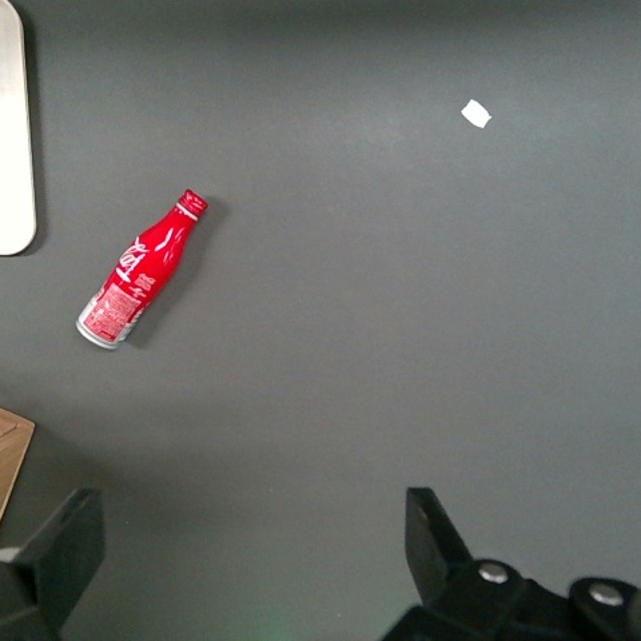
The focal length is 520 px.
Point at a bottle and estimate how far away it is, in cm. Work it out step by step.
Location: (143, 270)
Opposite edges: (91, 340), (198, 195)
Apparent span = √((198 - 91)² + (340 - 195)²) = 180 px
Physical span ≈ 19.3 cm
Depth = focal length × physical span / apparent span = 520 × 19.3 / 180 = 55.8 cm
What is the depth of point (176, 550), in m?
0.616
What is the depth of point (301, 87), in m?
0.542
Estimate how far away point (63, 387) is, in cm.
59.2
